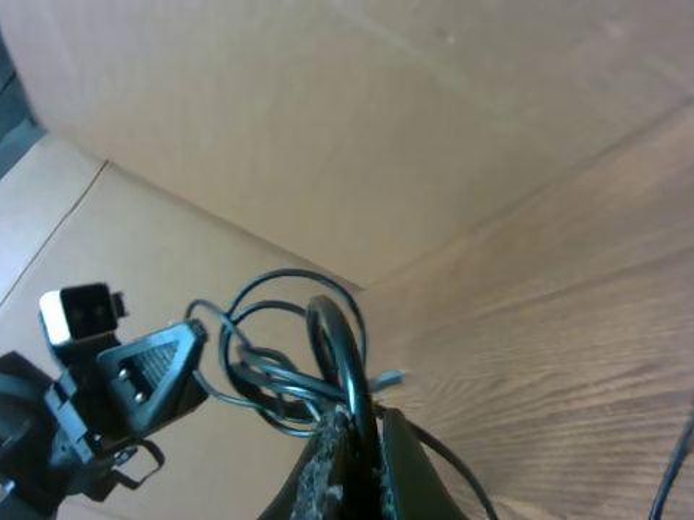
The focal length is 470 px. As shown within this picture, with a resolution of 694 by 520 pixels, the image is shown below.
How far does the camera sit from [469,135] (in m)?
0.565

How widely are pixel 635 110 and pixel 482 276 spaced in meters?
0.281

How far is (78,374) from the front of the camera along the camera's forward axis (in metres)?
0.340

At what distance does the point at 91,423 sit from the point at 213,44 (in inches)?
17.81

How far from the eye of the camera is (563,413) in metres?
0.411

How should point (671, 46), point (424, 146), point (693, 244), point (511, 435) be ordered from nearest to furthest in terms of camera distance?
point (693, 244) → point (671, 46) → point (511, 435) → point (424, 146)

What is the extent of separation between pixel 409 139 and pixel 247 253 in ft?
2.083

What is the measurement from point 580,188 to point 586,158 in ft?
0.127

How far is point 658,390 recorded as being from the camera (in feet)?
1.103

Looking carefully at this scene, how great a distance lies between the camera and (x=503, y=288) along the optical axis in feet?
1.919

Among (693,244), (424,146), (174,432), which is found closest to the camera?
(693,244)

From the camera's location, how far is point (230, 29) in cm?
55.3

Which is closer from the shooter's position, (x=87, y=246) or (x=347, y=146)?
(x=347, y=146)

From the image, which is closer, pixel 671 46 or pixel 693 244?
pixel 693 244

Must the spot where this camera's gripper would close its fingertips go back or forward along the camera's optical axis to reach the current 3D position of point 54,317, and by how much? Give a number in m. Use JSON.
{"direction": "forward", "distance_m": 0.267}

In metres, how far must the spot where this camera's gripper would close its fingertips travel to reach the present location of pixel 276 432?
1.036

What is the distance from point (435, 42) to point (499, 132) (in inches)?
5.33

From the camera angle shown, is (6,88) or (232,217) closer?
(232,217)

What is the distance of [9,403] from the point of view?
0.377 metres

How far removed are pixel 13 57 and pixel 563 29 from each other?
820mm

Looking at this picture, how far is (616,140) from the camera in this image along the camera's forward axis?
49.2 centimetres

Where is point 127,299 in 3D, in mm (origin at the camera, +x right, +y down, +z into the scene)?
(-466, 85, 1032)

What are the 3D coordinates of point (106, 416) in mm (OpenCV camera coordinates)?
(-170, 111, 344)

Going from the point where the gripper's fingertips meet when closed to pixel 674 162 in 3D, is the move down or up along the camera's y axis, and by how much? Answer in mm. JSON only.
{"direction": "up", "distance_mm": 125}

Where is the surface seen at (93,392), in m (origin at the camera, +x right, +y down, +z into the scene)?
(-0.179, 0.094, 0.344)

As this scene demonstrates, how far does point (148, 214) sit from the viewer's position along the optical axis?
3.610ft

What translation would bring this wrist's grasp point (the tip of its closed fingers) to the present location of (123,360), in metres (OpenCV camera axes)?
(-0.166, 0.038, 0.253)
